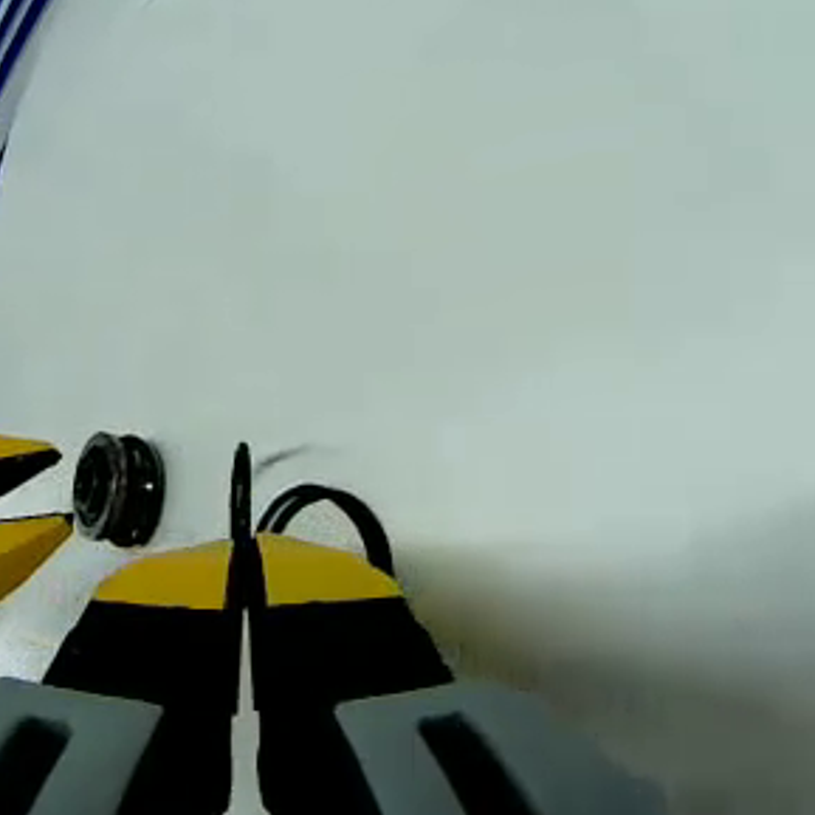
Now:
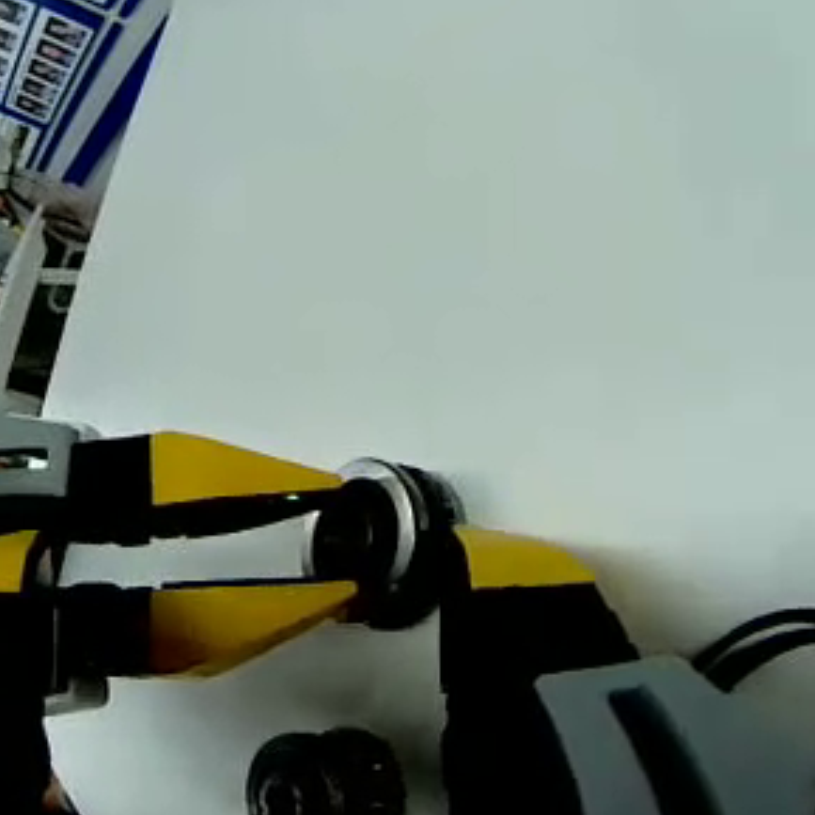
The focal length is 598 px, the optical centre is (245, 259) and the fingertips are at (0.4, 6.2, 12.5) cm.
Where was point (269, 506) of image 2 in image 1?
[13, 467]
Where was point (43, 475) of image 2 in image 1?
out of view
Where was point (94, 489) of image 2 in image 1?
out of view
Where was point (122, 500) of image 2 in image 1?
out of view
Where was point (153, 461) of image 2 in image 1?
out of view
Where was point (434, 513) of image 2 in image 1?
[139, 469]
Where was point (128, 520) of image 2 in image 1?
out of view
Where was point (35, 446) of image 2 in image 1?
out of view
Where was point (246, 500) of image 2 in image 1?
out of view
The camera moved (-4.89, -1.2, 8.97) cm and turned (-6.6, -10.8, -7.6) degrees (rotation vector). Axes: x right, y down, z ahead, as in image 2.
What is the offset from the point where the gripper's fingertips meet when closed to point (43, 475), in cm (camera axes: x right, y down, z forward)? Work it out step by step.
Same point in image 1: out of view, so can't triangulate
Estimated depth: about 14.2 cm
Right of the camera: about -5.3 cm
Down from the camera: about 5.6 cm
From the fingertips = (right, down, depth) - fingertips = (-5.3, 5.6, 14.2) - (0.4, 6.2, 12.5) = (-5.7, -0.6, 1.7) cm
Would the fingertips close on that exact spot? no
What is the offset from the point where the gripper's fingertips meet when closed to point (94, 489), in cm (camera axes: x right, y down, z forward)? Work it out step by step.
Same point in image 1: out of view, so can't triangulate
Estimated depth: about 14.1 cm
Right of the camera: about -3.9 cm
Down from the camera: about 5.9 cm
From the fingertips = (right, down, depth) - fingertips = (-3.9, 5.9, 14.1) - (0.4, 6.2, 12.5) = (-4.3, -0.3, 1.6) cm
Would the fingertips close on that exact spot? no
